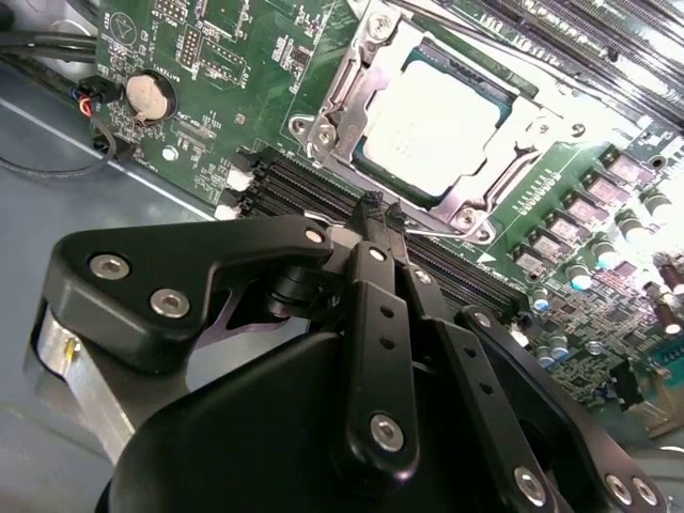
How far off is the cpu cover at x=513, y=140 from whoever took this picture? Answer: 15.8 cm
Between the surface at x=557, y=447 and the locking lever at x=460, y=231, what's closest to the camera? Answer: The surface at x=557, y=447
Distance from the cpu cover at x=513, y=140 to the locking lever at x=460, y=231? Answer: 4.6 cm
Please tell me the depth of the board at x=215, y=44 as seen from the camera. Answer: 17.2 cm
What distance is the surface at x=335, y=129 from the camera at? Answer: 17.4 cm
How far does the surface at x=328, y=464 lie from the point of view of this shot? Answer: 6.2 cm
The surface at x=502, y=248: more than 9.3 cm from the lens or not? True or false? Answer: True
